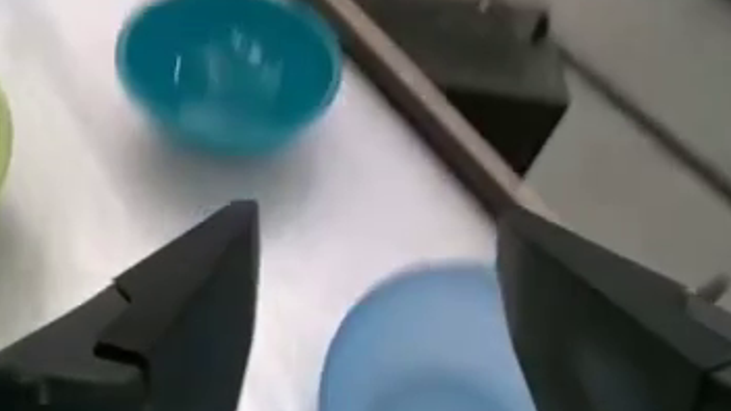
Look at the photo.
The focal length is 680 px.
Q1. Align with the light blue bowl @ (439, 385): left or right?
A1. right

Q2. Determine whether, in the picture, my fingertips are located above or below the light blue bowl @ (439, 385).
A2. above

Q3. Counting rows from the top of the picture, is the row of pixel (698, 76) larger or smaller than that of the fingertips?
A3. smaller

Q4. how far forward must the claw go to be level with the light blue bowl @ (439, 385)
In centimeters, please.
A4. around 21.7 cm

